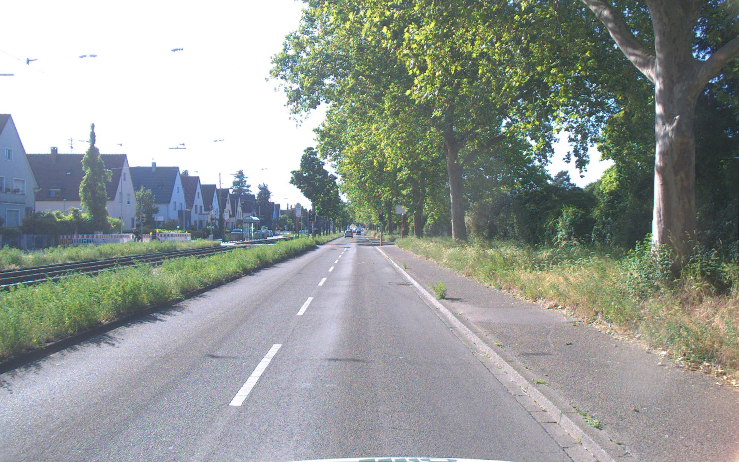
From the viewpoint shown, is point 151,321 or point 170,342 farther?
point 151,321

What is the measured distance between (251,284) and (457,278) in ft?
20.4

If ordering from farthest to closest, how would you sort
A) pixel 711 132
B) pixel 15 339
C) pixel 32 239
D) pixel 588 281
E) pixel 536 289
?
pixel 32 239 → pixel 711 132 → pixel 536 289 → pixel 588 281 → pixel 15 339

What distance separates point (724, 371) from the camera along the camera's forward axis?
625 cm

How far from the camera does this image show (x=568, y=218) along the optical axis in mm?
30609

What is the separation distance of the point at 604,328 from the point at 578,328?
16.1 inches

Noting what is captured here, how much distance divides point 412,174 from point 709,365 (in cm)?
2971

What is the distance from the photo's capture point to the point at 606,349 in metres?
7.67

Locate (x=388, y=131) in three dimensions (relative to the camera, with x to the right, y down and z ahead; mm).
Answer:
(587, -4085, 27715)

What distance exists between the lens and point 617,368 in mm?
6740

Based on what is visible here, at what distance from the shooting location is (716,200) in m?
18.2

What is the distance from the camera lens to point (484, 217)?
5290cm

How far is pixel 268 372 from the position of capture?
6.95m

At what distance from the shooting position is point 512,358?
292 inches

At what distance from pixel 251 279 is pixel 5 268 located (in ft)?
34.9

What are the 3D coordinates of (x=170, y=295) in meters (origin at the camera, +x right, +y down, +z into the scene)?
(-4.22, 1.34, 12.81)

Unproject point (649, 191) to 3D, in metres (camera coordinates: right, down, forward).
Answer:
(11.18, -1.37, 25.37)

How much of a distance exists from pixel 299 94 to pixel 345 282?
32.2ft

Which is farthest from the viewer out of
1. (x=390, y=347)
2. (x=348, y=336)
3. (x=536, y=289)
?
(x=536, y=289)

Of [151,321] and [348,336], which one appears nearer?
[348,336]

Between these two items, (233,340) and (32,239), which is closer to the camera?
(233,340)

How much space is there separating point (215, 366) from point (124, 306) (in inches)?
167

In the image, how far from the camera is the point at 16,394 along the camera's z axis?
613 cm
